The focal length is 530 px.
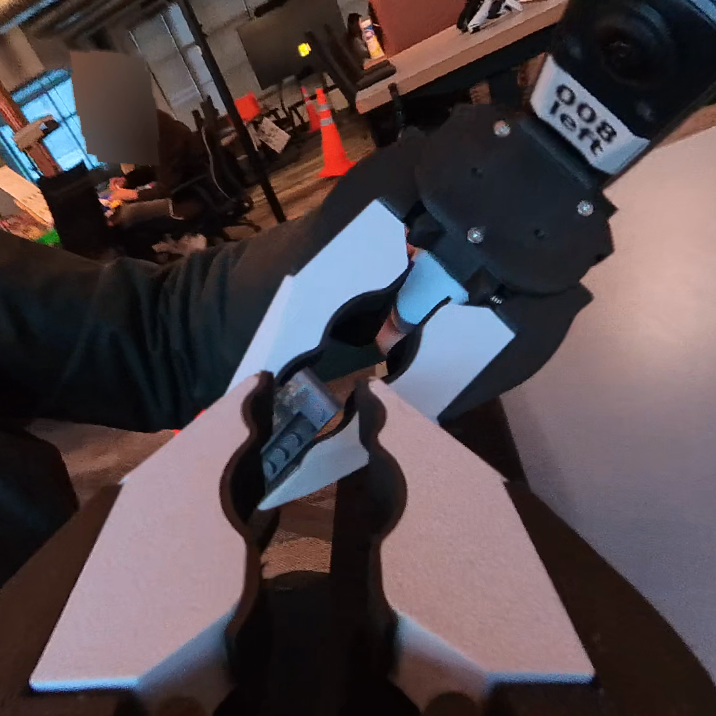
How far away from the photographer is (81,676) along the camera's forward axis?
0.057 metres

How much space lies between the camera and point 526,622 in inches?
2.66

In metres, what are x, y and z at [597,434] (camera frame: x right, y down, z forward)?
(0.122, 0.042, 0.279)

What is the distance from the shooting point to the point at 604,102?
0.168 m

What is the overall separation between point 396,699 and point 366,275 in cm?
14.9

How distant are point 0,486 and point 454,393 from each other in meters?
0.291

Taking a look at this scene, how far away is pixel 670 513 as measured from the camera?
225mm

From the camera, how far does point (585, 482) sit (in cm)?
25.5

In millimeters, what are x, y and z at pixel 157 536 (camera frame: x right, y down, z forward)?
(-32, 28, 78)

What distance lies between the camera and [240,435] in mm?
103

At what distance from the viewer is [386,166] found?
0.639 ft

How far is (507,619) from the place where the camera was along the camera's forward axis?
6.8 centimetres

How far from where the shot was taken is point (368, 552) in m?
0.237

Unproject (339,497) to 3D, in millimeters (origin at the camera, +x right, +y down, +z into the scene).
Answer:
(-11, 78, 281)
